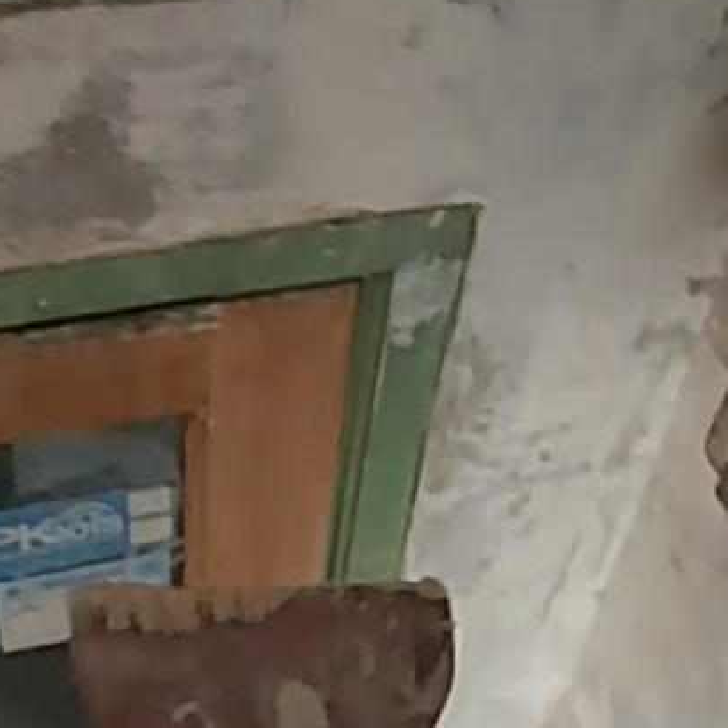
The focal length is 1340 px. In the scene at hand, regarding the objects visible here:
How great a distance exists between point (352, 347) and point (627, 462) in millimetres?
210

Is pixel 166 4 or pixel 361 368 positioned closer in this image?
pixel 166 4

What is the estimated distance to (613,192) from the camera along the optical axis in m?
0.58

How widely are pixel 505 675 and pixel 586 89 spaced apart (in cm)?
47.4

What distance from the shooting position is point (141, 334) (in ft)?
1.82

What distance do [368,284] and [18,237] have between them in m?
0.16

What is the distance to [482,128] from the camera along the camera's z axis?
0.53 metres

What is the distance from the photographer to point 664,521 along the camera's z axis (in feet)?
2.44

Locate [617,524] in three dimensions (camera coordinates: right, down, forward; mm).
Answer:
(146, 93, 790)

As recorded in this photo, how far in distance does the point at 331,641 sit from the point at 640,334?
1.128ft

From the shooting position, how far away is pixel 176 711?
387 mm

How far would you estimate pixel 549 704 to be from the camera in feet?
3.05

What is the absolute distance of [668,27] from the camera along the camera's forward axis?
51.6 cm

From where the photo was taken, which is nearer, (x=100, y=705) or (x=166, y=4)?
(x=100, y=705)

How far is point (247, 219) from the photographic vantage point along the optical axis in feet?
1.73

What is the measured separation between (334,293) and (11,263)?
0.478 feet

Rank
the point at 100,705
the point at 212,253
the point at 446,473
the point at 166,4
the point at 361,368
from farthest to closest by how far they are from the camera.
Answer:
the point at 446,473 → the point at 361,368 → the point at 212,253 → the point at 166,4 → the point at 100,705

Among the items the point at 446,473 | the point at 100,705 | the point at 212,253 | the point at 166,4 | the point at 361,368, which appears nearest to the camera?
the point at 100,705

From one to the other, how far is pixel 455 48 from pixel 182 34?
10.4cm

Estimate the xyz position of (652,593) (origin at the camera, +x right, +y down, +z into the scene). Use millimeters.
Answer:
(163, 130, 775)

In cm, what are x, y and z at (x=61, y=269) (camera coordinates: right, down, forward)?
(-11.7, -3.7, 51.2)

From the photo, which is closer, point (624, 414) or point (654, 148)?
point (654, 148)

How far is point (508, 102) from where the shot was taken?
1.708 feet
